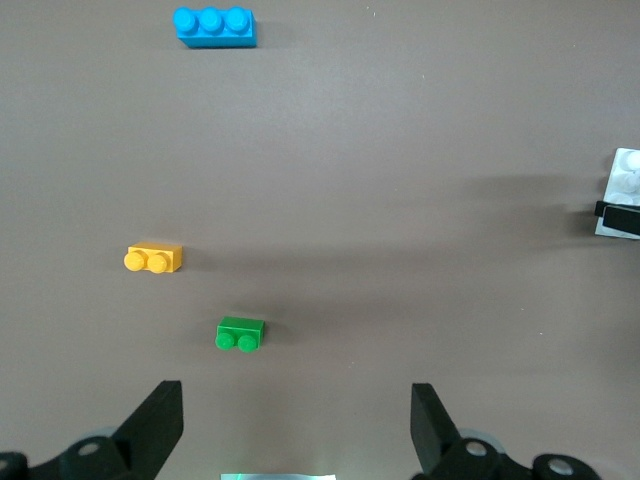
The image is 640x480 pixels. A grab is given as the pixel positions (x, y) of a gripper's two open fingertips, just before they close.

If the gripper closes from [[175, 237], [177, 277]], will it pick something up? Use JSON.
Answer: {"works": true}

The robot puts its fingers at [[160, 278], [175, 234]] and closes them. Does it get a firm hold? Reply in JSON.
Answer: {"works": true}

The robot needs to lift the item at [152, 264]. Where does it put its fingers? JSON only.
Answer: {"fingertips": [[156, 280], [159, 231]]}

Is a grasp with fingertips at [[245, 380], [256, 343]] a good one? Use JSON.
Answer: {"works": false, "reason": "finger_hits_object"}

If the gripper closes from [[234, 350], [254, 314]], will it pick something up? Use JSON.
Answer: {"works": true}

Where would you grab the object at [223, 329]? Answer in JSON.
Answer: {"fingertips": [[235, 351], [246, 313]]}

